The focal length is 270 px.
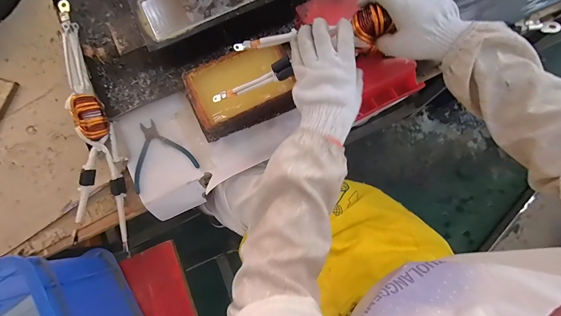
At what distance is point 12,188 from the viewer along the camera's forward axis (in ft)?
1.871

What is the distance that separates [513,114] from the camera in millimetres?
326

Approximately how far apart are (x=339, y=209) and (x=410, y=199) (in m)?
1.031

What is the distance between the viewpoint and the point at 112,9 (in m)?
0.644

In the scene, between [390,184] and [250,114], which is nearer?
[250,114]

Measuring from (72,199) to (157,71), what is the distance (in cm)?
31.4

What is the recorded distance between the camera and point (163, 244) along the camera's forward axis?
58.3 cm

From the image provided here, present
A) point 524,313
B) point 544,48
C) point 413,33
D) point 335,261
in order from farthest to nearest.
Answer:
point 544,48
point 335,261
point 413,33
point 524,313

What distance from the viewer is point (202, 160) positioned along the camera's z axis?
21.60 inches

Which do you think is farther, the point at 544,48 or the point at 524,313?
the point at 544,48

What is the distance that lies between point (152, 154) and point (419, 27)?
51.0 cm

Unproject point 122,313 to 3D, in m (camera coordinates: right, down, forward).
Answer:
(-0.295, 0.289, 0.519)

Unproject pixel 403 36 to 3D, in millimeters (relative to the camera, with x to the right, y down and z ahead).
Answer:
(167, -164, 364)

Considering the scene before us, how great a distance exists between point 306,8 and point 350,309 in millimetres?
504

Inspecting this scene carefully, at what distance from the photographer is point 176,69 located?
595 millimetres

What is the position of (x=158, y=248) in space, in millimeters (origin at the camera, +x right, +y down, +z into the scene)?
(-256, 189, 580)

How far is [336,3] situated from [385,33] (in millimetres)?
169

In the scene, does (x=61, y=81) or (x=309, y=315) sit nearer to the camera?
(x=309, y=315)

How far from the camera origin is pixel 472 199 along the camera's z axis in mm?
1323

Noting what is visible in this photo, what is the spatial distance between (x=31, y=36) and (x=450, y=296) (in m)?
0.925

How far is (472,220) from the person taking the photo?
130.2cm

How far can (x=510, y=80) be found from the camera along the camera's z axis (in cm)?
31.9

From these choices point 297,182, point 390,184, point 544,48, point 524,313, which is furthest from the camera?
point 544,48
